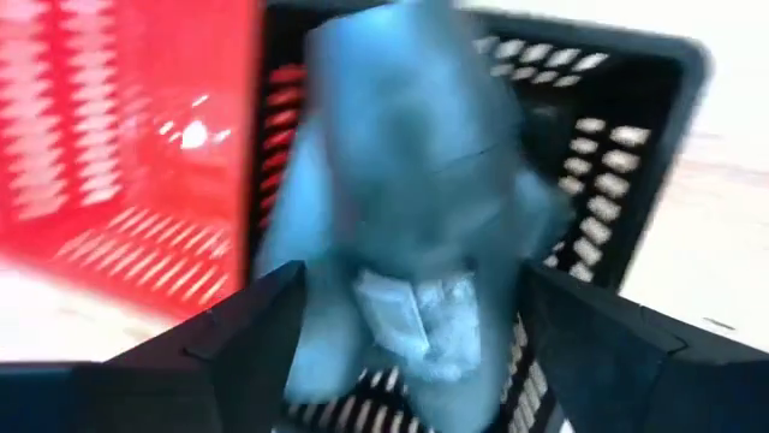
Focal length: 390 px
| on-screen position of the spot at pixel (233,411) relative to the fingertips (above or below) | Below |
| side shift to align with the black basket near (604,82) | Right by 2 inches |
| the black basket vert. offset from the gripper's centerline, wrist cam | Up by 2 inches |
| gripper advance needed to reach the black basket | 1 inch |
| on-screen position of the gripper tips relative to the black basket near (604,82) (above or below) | Below |
